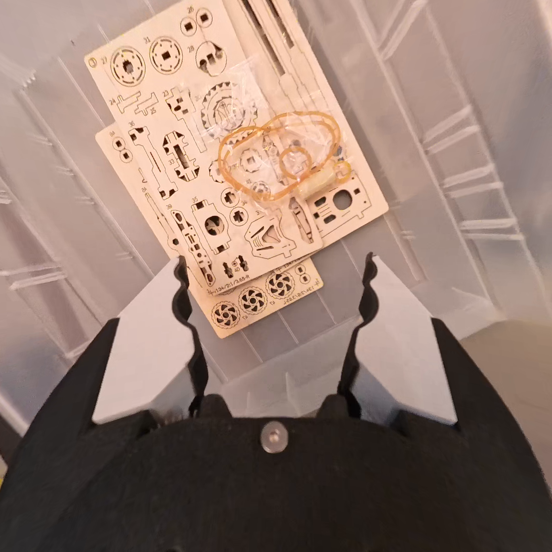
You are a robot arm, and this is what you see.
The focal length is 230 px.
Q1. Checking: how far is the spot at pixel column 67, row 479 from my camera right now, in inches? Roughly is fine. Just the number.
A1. 2

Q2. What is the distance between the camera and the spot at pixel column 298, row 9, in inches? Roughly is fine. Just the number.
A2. 6

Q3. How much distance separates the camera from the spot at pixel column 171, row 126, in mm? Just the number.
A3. 148

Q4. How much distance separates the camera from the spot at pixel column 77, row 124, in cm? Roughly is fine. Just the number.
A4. 15

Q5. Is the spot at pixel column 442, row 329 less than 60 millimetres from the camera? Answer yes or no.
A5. no

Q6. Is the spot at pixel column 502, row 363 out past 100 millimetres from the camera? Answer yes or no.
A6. yes

